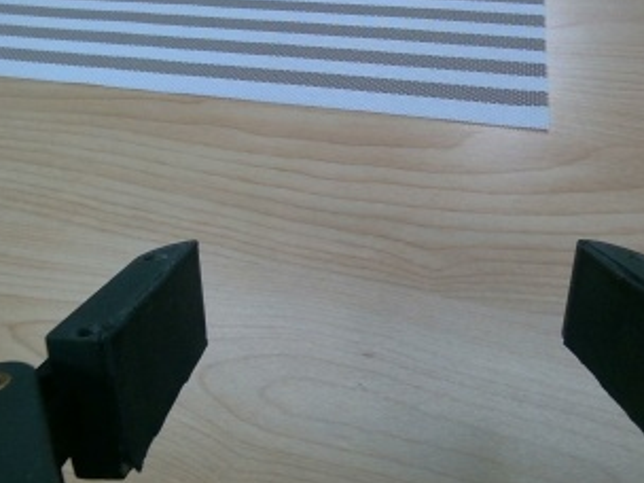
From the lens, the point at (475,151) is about 19 centimetres away.
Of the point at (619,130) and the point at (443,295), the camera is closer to the point at (443,295).
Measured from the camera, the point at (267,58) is 25 centimetres away.
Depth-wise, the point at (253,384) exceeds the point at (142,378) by 8 centimetres.
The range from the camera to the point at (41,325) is 17 centimetres.
